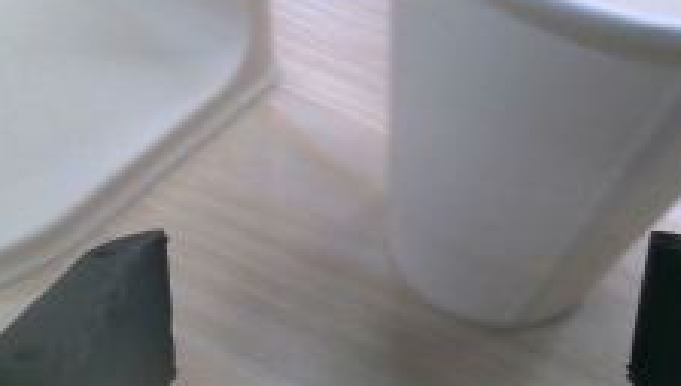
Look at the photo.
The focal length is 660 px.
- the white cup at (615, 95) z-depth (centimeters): 8.6
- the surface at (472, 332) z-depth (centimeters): 14.8
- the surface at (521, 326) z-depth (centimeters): 14.8
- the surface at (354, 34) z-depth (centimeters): 21.6
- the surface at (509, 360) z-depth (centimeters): 14.4
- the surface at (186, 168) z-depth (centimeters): 17.5
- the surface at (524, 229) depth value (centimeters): 11.6
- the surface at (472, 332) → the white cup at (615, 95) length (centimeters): 7.6
